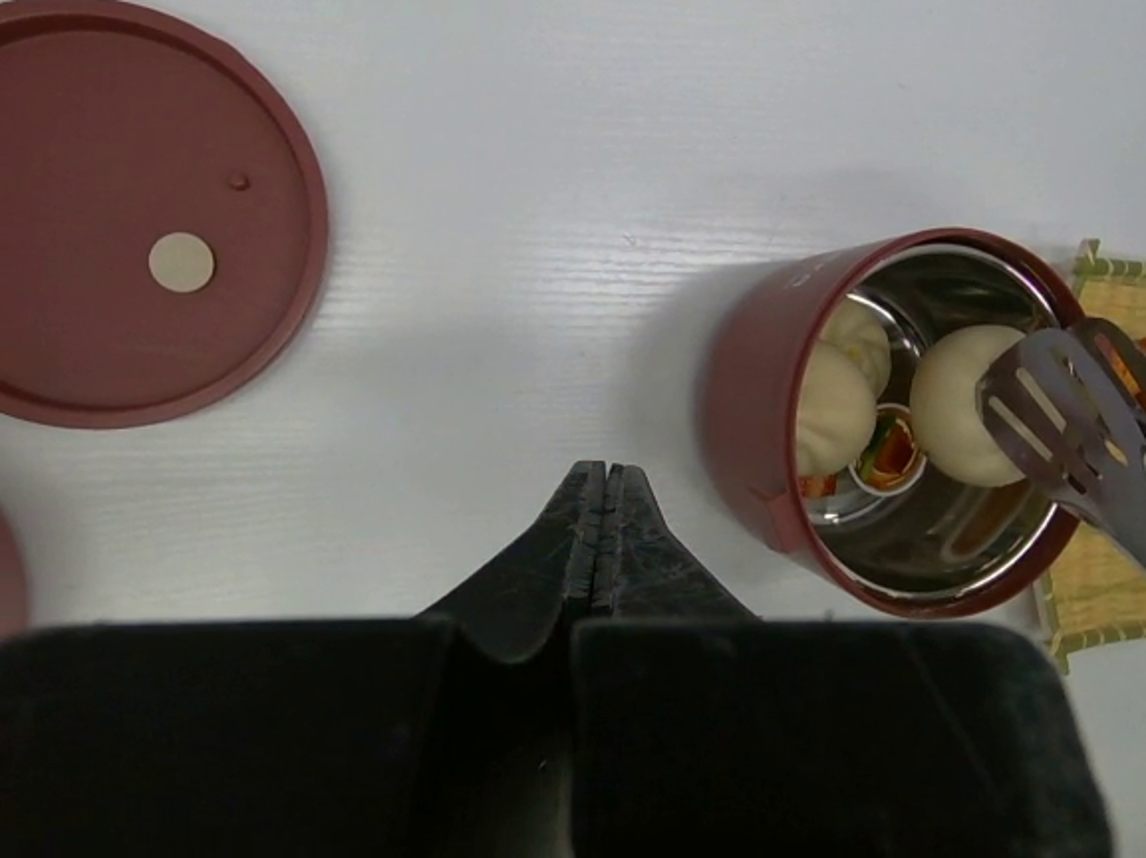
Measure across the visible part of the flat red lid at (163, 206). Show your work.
Physical span ~ 13.8 cm
Opposite edges: (163, 14), (163, 420)
Span in the image = 420 - 14 = 406 px
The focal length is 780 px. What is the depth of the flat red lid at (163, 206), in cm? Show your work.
Distance from the camera = focal length * physical span / span in the image = 780 * 13.8 / 406 = 26.5 cm
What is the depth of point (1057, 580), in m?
0.413
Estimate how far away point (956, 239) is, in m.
0.283
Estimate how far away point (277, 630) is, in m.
0.034
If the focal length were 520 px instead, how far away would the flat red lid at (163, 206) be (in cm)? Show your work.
Distance from the camera = focal length * physical span / span in the image = 520 * 13.8 / 406 = 17.7 cm
